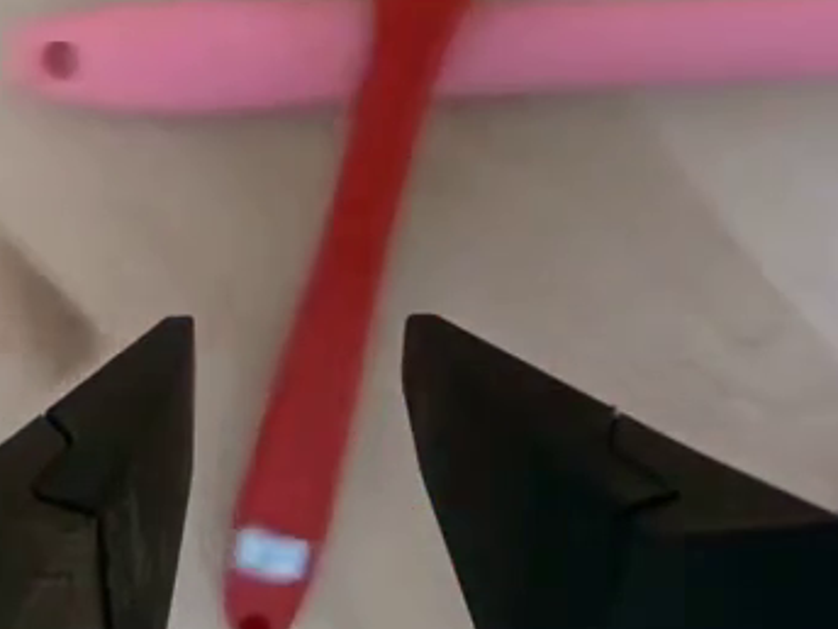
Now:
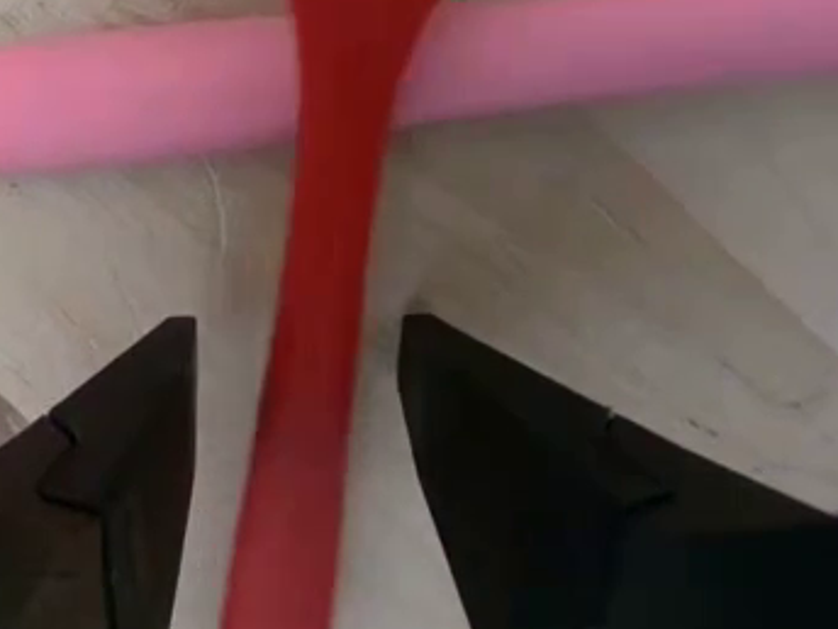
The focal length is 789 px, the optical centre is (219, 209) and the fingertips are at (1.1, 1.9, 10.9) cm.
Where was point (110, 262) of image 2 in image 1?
[195, 203]
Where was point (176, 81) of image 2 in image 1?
[277, 44]
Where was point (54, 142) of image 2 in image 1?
[178, 87]
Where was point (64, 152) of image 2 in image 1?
[184, 97]
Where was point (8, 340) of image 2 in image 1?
[96, 266]
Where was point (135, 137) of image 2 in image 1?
[246, 88]
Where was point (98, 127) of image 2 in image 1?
[217, 77]
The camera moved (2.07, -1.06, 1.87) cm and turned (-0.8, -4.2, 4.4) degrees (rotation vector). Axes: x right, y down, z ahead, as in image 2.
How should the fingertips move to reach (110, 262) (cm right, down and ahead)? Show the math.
Same point in image 1: (195, 203)
Lens distortion: small
With the camera's turn undone = (195, 203) rotated by (0.8, 4.2, -4.4) degrees = (252, 192)
Parallax in x = 252 − 110 = 142 px
Pixels from centre = 252 − 219 = 33 px
Depth = (focal length × move right − pixels from centre × move ahead) ÷ parallax = (789 × 2.07 − 33 × 1.87) ÷ 142 = (1633.23 − 61.71) ÷ 142 = 1571.52 ÷ 142 = 11.1 cm
Right of the camera = (x − centre x) × depth ÷ focal length = (110 − 219) × 11.1 ÷ 789 = -1.5 cm
Down from the camera = (y − centre y) × depth ÷ focal length = (262 − 209) × 11.1 ÷ 789 = 0.7 cm
Offset = (right, down, depth) − fingertips = (-1.5, 0.7, 11.1) − (1.1, 1.9, 10.9) = (-2.6, -1.2, 0.2) cm
Between the fingers? maybe
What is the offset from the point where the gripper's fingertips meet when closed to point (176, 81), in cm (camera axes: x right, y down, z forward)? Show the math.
Same point in image 1: (277, 44)
Lens distortion: small
With the camera's turn undone = (277, 44) rotated by (0.8, 4.2, -4.4) degrees = (322, 25)
Parallax in x = 322 − 176 = 146 px
Pixels from centre = 322 − 219 = 103 px
Depth = (focal length × move right − pixels from centre × move ahead) ÷ parallax = (789 × 2.07 − 103 × 1.87) ÷ 146 = (1633.23 − 192.61) ÷ 146 = 1440.62 ÷ 146 = 9.9 cm
Right of the camera = (x − centre x) × depth ÷ focal length = (176 − 219) × 9.9 ÷ 789 = -0.5 cm
Down from the camera = (y − centre y) × depth ÷ focal length = (81 − 209) × 9.9 ÷ 789 = -1.6 cm
Offset = (right, down, depth) − fingertips = (-0.5, -1.6, 9.9) − (1.1, 1.9, 10.9) = (-1.6, -3.5, -1.0) cm
Between the fingers? no
